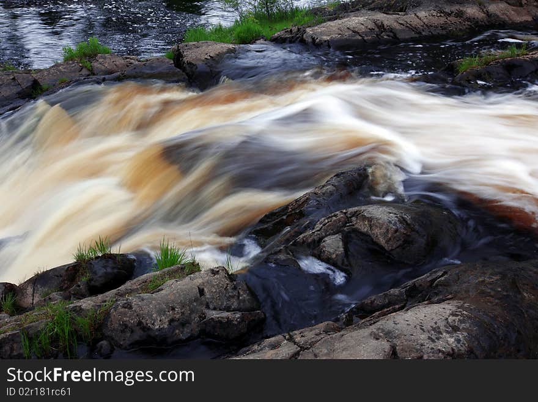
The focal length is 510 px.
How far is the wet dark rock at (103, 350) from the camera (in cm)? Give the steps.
Opposite edges: (94, 349), (113, 349)
Physical size ≈ 13.8 cm
Size in the image = 113 - 94 = 19 px
Depth = focal length × physical size / size in the image = 510 × 13.8 / 19 = 370.4 cm
